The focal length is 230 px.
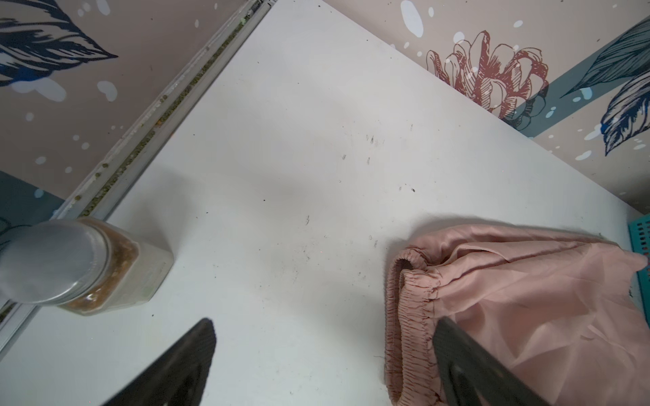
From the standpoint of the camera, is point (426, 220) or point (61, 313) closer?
point (61, 313)

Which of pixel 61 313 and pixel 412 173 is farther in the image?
pixel 412 173

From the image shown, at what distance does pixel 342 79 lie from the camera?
0.382 metres

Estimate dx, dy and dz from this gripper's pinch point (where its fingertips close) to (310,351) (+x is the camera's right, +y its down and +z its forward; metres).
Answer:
(-0.013, 0.106, 0.156)

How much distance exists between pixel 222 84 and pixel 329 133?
0.158 m

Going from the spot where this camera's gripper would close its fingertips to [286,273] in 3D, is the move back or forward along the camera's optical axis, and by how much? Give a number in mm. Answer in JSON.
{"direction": "forward", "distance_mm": 172}

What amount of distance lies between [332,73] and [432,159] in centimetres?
21.7

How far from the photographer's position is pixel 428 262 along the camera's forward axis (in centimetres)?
30.5

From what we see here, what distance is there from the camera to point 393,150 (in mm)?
370

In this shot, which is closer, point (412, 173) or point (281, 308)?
point (281, 308)

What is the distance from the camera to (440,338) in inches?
3.43

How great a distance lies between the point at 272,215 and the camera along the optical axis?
28.0cm

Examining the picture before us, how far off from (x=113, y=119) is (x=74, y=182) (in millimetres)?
79

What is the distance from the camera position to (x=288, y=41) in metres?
0.371

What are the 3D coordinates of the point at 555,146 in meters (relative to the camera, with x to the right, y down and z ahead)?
(0.521, -0.108, 0.511)

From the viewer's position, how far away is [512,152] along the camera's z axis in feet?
1.528

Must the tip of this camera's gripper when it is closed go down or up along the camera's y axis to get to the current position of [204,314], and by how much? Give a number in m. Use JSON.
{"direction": "down", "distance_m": 0.059}

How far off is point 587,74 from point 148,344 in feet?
2.381

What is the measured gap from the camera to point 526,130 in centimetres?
50.5

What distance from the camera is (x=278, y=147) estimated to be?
30.9cm

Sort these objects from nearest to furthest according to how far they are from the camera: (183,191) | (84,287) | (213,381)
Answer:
(84,287) < (213,381) < (183,191)

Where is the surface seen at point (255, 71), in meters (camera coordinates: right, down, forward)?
(-0.100, -0.172, 0.333)

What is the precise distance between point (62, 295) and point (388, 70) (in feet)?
1.577

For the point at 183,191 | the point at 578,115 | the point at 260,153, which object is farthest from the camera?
the point at 578,115

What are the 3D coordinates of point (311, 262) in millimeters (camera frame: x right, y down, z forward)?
(-14, 73, 278)

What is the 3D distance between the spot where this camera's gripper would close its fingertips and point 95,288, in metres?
0.144

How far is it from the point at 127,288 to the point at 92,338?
94 millimetres
